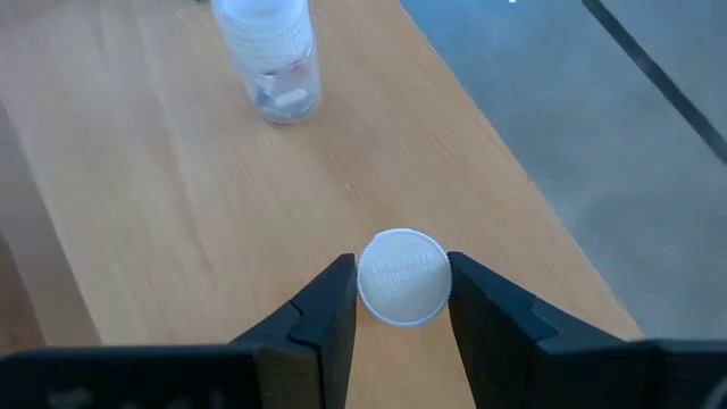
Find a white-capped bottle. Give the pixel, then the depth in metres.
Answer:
(404,278), 0.097 metres

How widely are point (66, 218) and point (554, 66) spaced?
1.429 m

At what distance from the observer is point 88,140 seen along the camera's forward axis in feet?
0.541

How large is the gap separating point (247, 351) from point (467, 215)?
139 mm

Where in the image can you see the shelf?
[170, 194]

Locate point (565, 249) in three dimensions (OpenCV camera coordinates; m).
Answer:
(0.087, 0.020, 0.163)

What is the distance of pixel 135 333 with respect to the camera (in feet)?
0.480

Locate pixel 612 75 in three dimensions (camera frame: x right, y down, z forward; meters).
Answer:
(0.844, -0.451, 1.266)

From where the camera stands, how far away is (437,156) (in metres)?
0.169

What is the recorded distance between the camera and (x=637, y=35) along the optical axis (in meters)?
1.316

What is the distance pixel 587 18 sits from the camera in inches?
51.98

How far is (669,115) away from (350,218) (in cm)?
152.5

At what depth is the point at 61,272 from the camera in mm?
289

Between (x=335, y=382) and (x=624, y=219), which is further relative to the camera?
(x=624, y=219)

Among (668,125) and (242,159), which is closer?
(242,159)

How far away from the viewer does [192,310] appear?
0.489ft

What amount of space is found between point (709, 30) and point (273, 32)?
1.857 metres

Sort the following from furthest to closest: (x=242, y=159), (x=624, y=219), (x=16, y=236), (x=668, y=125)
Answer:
(x=668, y=125), (x=624, y=219), (x=16, y=236), (x=242, y=159)

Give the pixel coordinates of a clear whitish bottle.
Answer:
[270, 57]

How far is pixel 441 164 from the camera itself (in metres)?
0.168
